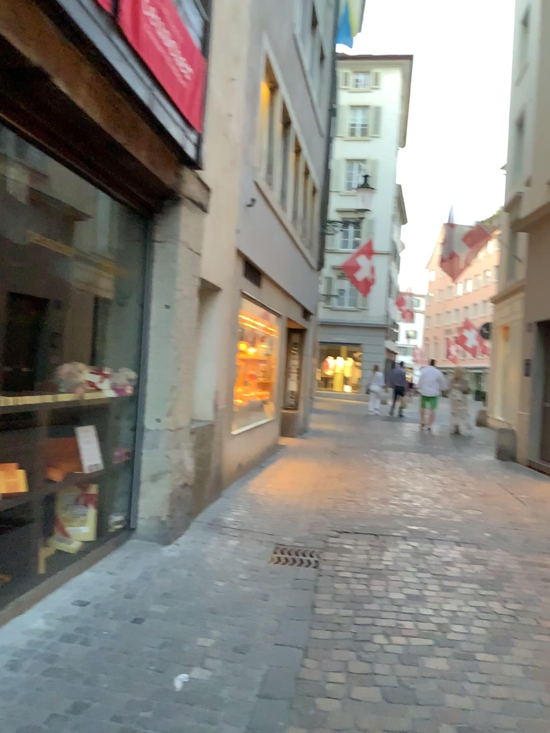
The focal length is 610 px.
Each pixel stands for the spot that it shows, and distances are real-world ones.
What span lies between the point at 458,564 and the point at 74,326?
3337 mm

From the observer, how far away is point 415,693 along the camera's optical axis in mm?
2650

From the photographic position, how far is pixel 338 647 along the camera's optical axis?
3061mm

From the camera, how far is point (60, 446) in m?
4.05

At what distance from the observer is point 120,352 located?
461 cm

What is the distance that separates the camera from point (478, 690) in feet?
8.83

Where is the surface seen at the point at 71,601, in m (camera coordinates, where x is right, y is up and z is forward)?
(-1.10, -1.32, 3.32)

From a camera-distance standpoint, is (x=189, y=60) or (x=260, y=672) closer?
(x=260, y=672)

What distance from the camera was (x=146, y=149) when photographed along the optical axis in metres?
3.64

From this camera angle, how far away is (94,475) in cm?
416

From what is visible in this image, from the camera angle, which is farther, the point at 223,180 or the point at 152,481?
the point at 223,180

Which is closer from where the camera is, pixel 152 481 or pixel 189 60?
pixel 189 60

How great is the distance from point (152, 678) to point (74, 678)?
0.32 meters

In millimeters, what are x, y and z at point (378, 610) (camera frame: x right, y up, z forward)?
(607, -1464, 3570)

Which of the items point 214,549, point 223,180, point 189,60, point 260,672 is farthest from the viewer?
point 223,180

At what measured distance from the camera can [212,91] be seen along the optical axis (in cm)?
457

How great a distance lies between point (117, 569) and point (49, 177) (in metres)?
2.53

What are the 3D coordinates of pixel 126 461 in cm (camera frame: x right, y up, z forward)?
(-107, -74, 442)

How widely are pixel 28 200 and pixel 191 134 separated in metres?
1.13

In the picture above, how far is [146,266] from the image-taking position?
4602 millimetres

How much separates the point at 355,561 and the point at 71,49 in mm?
3709

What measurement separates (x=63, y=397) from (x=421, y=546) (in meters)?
3.00

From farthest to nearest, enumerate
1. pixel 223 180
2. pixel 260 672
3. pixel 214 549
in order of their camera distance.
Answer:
pixel 223 180
pixel 214 549
pixel 260 672
